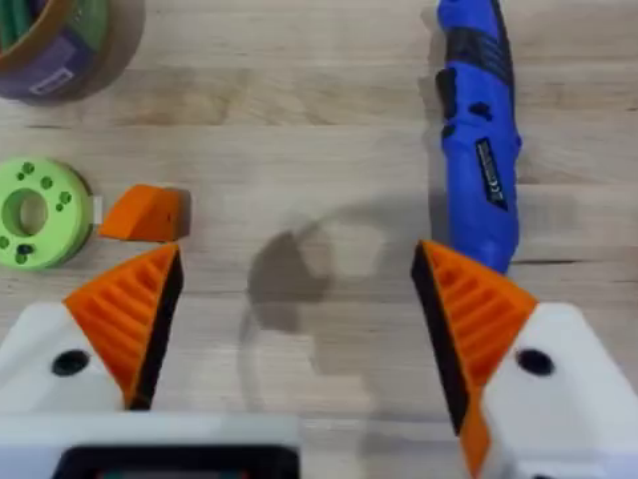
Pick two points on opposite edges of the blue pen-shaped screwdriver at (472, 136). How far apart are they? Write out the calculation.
Real size ≈ 5.1 cm
Opposite edges: (442, 139), (517, 133)
Size in the image = √((517 − 442)² + (139 − 133)²) = 75 px
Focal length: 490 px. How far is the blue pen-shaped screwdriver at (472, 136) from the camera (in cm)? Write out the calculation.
Distance from the camera = focal length × real size / size in the image = 490 × 5.1 / 75 = 33.3 cm
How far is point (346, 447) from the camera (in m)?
0.371
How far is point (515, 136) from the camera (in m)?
0.339
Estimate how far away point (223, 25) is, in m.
0.392
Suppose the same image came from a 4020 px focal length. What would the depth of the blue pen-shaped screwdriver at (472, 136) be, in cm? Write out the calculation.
Distance from the camera = focal length × real size / size in the image = 4020 × 5.1 / 75 = 273.4 cm
